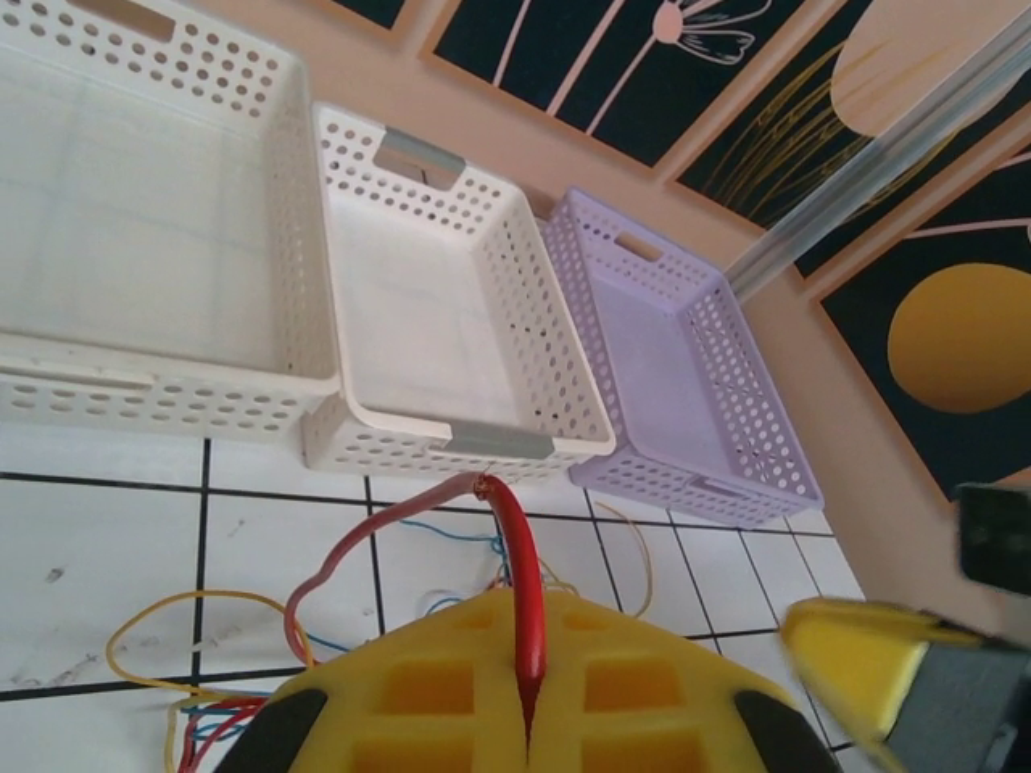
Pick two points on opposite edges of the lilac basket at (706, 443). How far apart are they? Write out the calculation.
True span ≈ 35.8 cm
Edges: (570, 192), (710, 519)
Span in pixels = √((710 − 570)² + (519 − 192)²) = 356 px
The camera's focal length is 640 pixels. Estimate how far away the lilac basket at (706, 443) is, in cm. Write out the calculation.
Depth = focal length × true span ÷ span in pixels = 640 × 35.8 ÷ 356 = 64.4 cm
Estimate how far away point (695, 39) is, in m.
0.641
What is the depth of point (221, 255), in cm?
45.1
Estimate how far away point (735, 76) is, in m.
0.689
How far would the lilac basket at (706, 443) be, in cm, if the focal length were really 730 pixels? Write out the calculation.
Depth = focal length × true span ÷ span in pixels = 730 × 35.8 ÷ 356 = 73.4 cm
